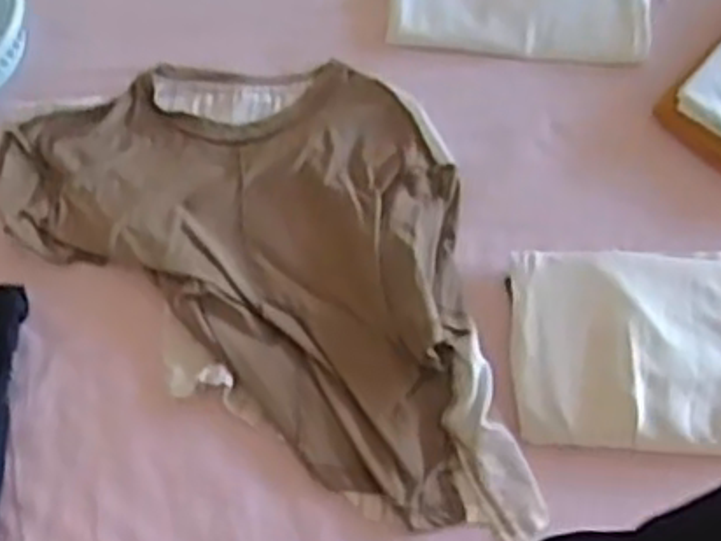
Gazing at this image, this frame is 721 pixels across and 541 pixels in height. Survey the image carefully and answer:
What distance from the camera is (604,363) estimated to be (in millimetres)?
892

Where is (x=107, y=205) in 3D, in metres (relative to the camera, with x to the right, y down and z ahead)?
(-0.228, -0.058, 0.949)

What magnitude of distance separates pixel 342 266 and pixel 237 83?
8.52 inches

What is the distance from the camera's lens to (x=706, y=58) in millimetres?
1004

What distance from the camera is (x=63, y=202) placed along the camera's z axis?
37.53 inches

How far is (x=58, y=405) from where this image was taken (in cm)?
90.2

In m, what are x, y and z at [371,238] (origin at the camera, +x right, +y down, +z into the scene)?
(0.010, -0.027, 0.944)

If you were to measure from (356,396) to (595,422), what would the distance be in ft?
0.666

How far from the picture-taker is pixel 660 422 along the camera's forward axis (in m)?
0.871

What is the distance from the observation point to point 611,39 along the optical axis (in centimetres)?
101.3

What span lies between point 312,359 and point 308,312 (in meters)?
0.043

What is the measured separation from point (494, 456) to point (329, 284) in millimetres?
208

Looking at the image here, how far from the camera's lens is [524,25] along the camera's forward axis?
1.026m

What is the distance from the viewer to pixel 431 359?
89.9cm

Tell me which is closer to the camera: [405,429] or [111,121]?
[405,429]

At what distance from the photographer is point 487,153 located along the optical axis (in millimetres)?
1008

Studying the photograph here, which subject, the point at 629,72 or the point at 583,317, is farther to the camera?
the point at 629,72

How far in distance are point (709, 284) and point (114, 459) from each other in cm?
53.3

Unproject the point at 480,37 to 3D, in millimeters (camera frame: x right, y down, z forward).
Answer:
(114, -221, 1030)

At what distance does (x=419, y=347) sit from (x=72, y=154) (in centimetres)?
36.6
